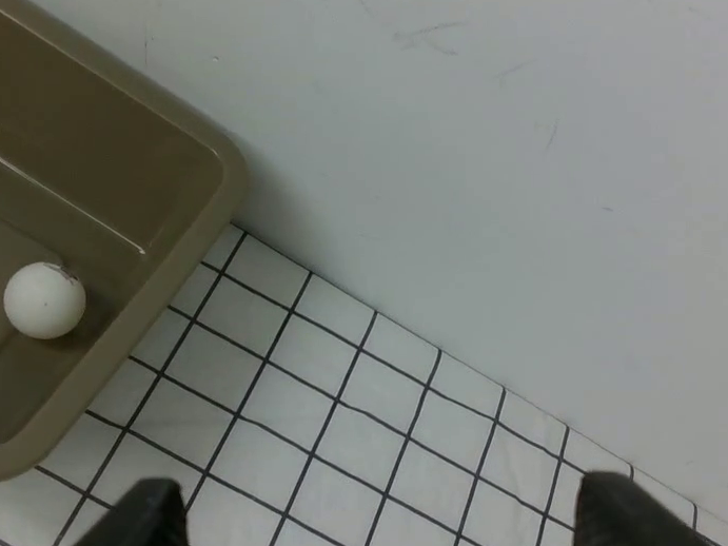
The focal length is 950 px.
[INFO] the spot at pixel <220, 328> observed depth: 55.2 cm
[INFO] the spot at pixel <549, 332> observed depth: 55.5 cm
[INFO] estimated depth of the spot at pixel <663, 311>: 51.1 cm
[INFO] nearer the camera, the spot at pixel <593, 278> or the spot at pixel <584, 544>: the spot at pixel <584, 544>
